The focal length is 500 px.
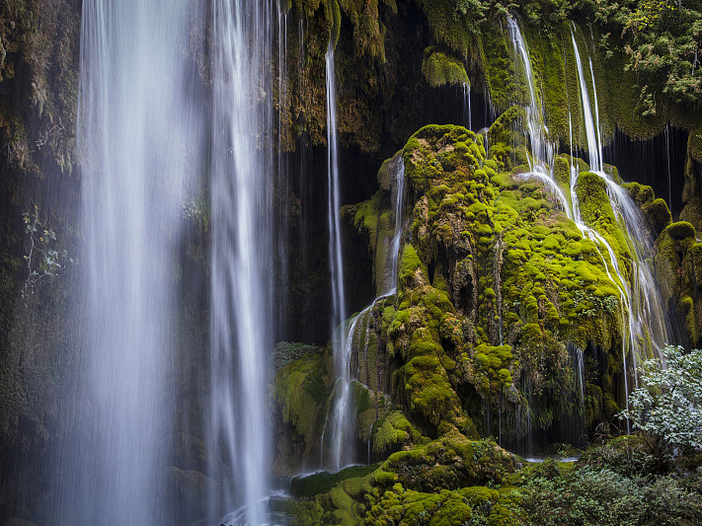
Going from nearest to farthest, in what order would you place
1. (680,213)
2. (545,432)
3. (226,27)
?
1. (545,432)
2. (226,27)
3. (680,213)

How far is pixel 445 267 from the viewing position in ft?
35.1

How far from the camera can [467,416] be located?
8.96 meters

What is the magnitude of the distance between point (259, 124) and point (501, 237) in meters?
6.65

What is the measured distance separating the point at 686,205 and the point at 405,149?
8.63m

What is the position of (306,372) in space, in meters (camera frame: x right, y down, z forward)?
(-1.11, 2.73, 12.49)

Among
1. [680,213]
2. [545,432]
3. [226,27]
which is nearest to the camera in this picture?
[545,432]

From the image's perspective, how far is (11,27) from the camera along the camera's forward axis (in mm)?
8618

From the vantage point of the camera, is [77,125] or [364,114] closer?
[77,125]

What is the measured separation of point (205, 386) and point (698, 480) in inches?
412

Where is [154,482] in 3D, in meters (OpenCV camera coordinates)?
(-4.35, 4.85, 11.11)

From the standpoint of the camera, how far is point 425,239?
10.9 m

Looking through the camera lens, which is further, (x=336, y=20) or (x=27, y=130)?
(x=336, y=20)

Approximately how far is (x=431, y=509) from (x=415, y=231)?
232 inches

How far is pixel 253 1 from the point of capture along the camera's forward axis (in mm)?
11944

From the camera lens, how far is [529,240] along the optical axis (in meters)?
11.1

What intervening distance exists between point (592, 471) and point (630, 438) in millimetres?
1039

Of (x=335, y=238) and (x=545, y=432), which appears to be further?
(x=335, y=238)

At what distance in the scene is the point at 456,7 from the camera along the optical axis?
1451cm

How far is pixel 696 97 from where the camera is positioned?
14198 mm

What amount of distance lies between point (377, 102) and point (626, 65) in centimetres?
767

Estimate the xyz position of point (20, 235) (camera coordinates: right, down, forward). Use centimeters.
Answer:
(-671, -56, 1018)

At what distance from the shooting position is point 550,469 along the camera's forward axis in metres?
7.32
